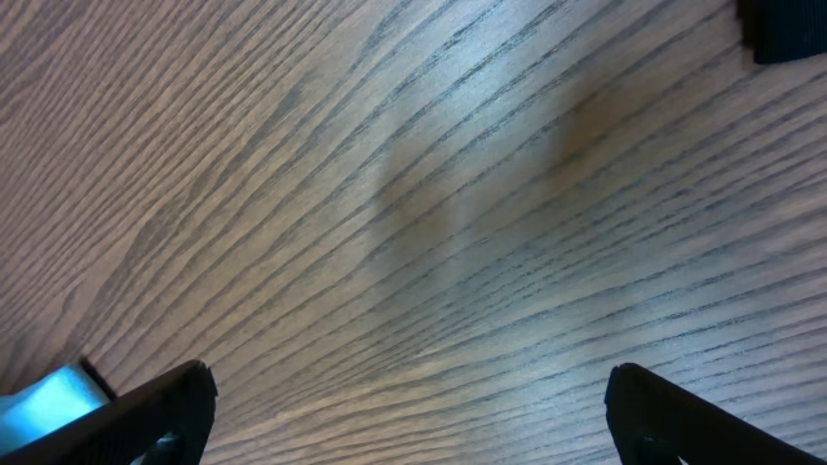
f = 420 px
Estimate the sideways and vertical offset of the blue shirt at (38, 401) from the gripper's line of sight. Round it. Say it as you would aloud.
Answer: left: twenty-three centimetres / down: thirteen centimetres
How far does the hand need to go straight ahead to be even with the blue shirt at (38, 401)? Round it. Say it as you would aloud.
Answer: twelve centimetres
